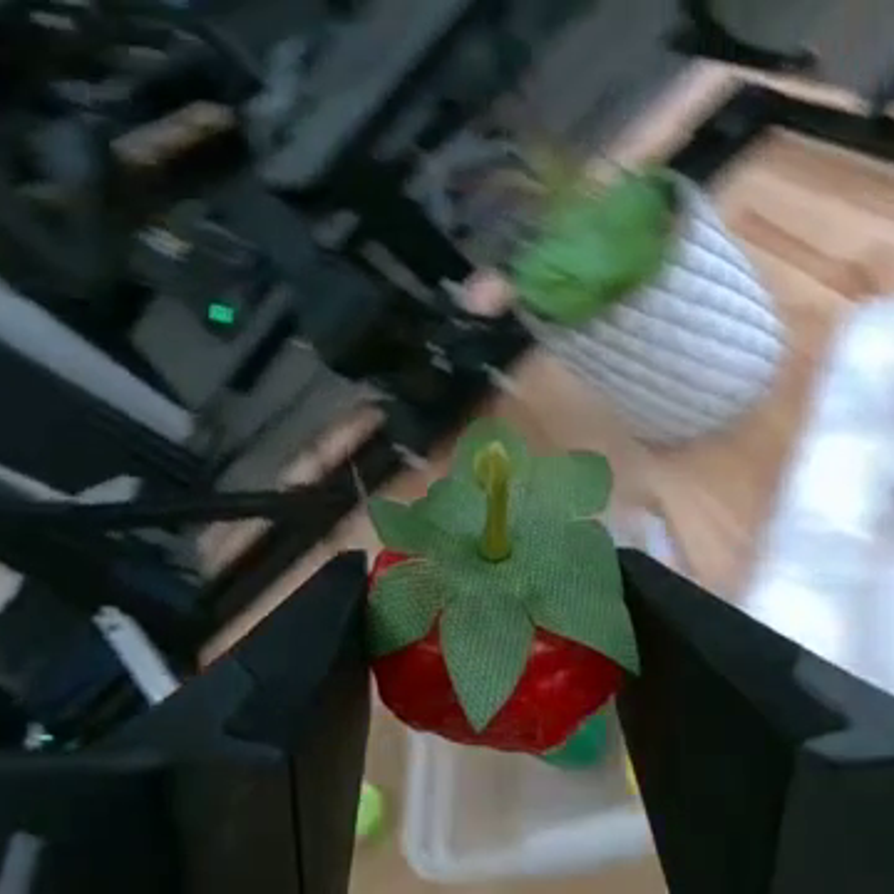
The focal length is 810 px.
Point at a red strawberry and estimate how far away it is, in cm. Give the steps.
Position in the image: (487, 644)
Edge pixels: (368, 593), (622, 593)
Span in the image = 622 - 368 = 254 px
Actual span ≈ 3.0 cm
Depth = focal length · actual span / span in the image = 810 · 3.0 / 254 = 9.6 cm
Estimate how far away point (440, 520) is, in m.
0.10
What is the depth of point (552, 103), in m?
3.37
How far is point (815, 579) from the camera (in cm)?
39.5
